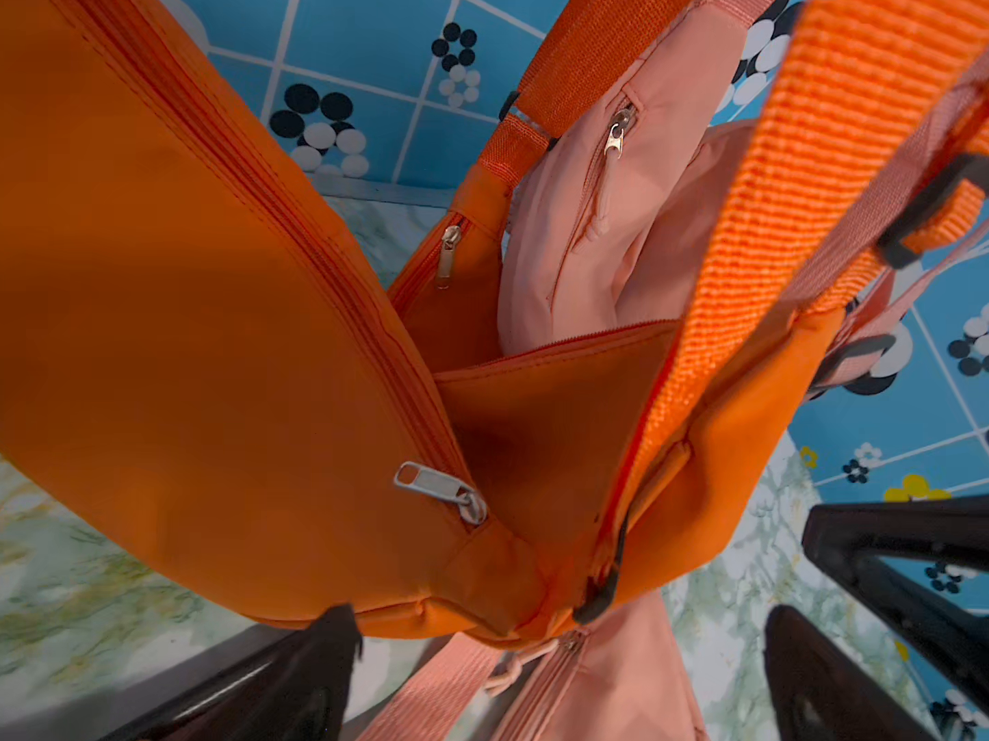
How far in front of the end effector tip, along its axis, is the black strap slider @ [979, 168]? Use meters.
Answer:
Still 0.028 m.
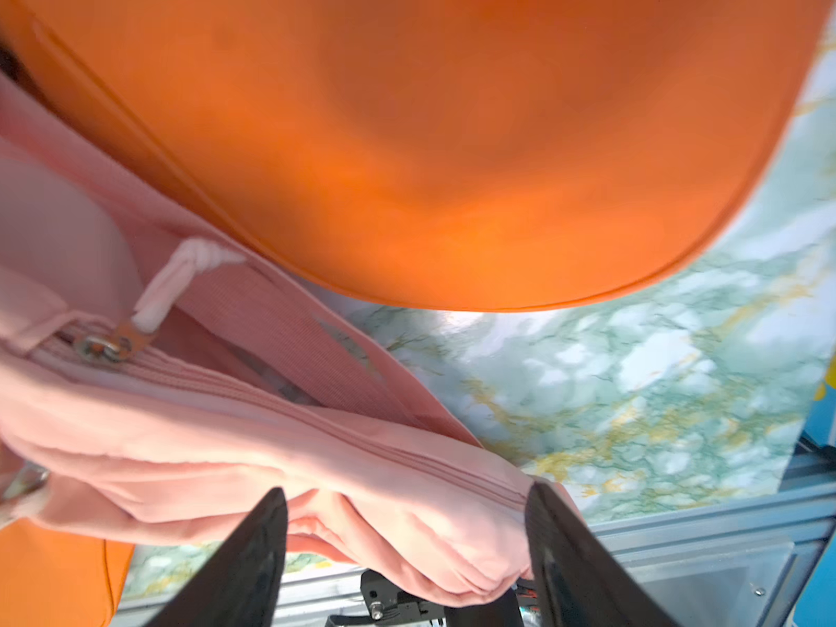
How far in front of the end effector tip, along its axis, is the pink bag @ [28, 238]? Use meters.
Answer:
Still 0.038 m.
